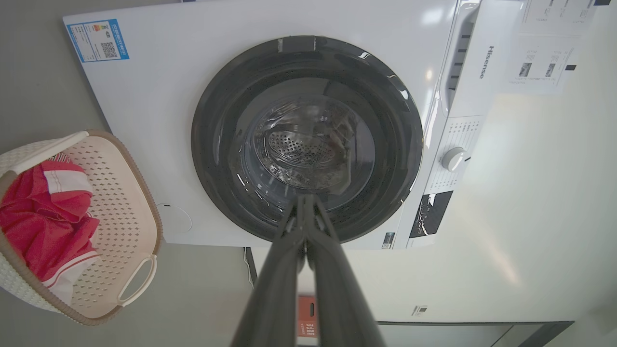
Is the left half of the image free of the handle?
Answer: no
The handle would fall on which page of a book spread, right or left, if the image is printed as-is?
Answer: left
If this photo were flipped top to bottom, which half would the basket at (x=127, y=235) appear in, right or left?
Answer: left
